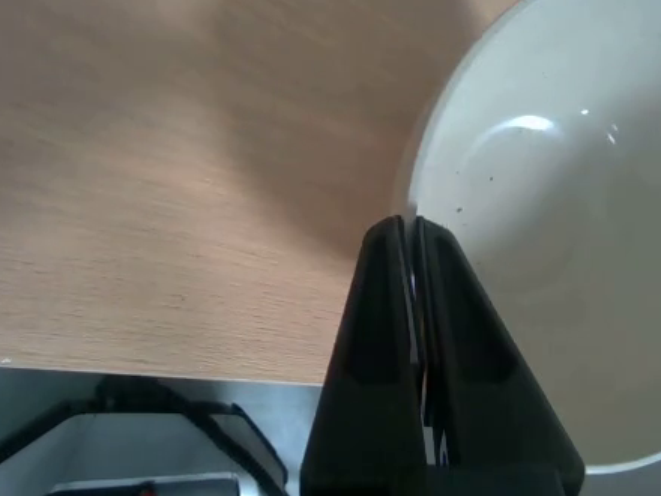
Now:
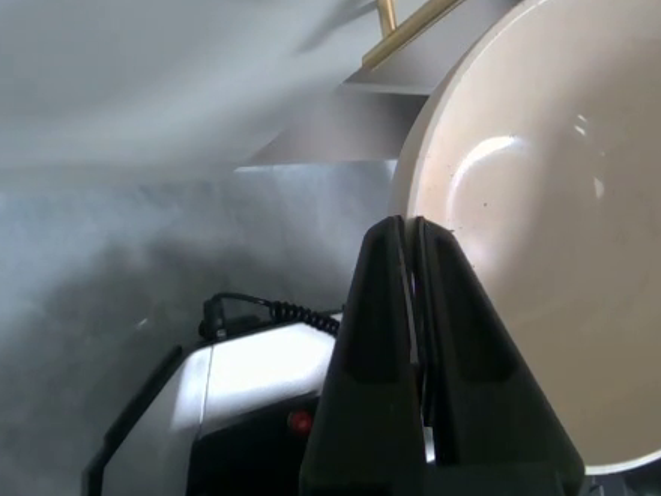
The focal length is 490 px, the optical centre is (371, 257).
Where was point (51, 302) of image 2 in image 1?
out of view
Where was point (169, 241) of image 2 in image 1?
hidden
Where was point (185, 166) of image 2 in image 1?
hidden
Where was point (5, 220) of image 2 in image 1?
out of view
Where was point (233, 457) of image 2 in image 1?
out of view
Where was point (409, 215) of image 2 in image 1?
on the gripper
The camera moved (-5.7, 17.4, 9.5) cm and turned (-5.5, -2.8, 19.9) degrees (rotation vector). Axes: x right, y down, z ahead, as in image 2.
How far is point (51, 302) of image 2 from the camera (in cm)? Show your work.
Same point in image 1: out of view, so can't triangulate
Estimated depth: about 66.8 cm
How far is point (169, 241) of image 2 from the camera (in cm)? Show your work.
Same point in image 1: hidden, so can't triangulate
Estimated depth: about 75.6 cm
